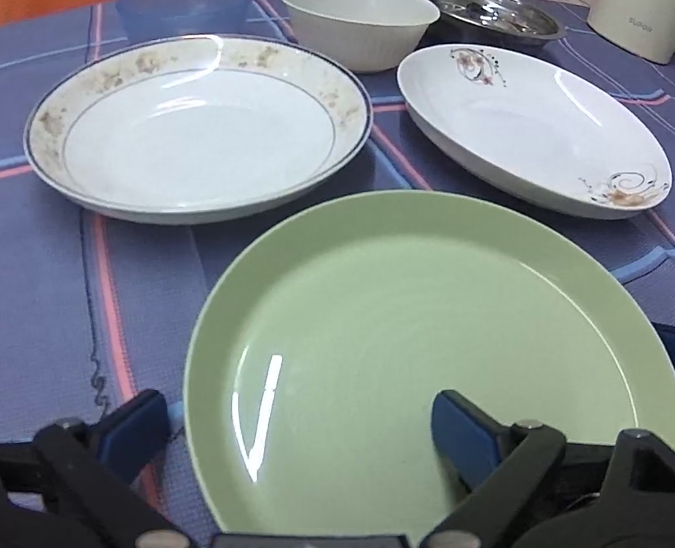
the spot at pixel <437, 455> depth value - 145 mm
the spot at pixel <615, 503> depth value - 63 mm
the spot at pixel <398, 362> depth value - 162 mm
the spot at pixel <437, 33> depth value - 364 mm
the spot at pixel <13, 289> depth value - 173 mm
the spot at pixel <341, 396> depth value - 154 mm
